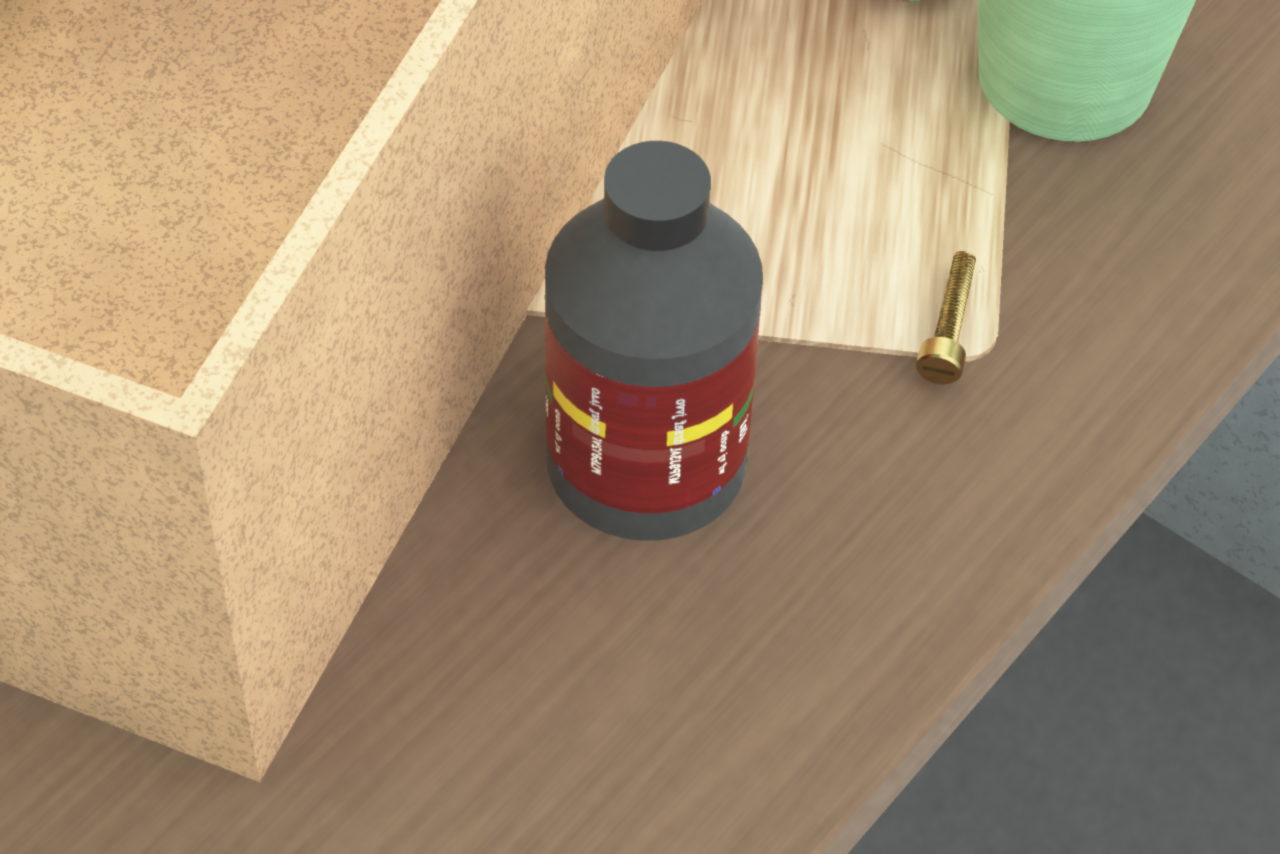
Tell me the distance from the viewpoint to the bolt @ x=944, y=345.
Answer:
87.1 cm.
need distance the bottle @ x=651, y=349 to the point at x=361, y=173
Answer:
10.8 cm.
Compute the depth of the bottle @ x=651, y=349 in camera coordinates.
Answer:
77.0 cm.
